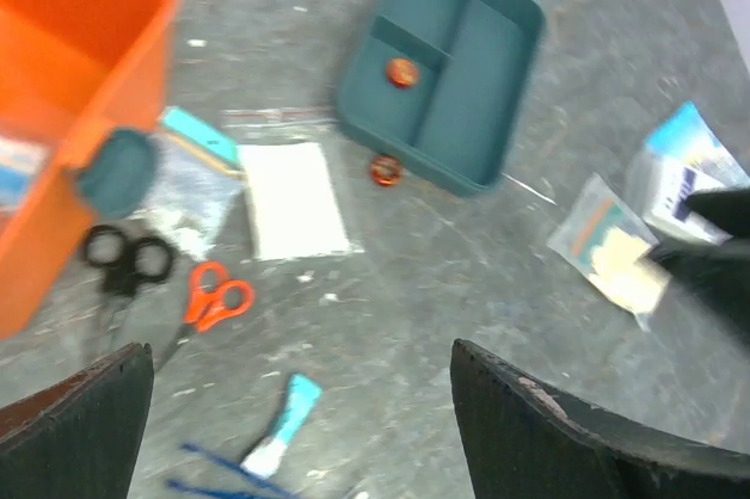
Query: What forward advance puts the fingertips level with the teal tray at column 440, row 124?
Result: roughly 31.6 cm
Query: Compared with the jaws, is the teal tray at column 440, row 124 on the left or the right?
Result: right
